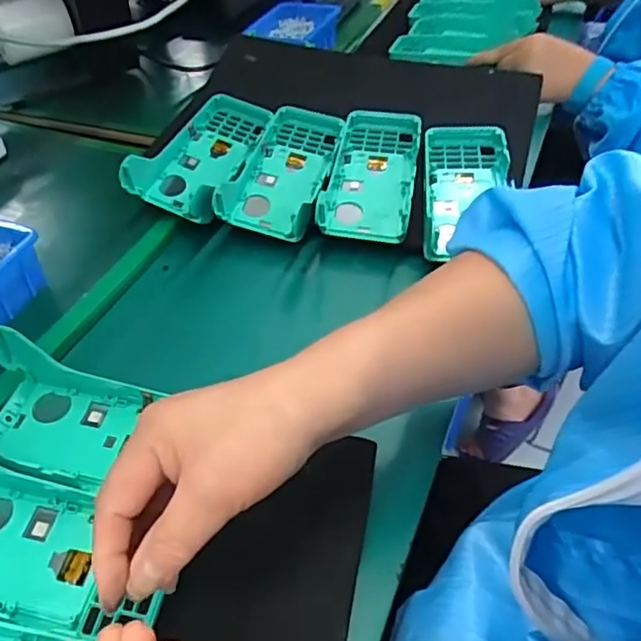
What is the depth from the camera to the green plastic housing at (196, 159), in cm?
57.1
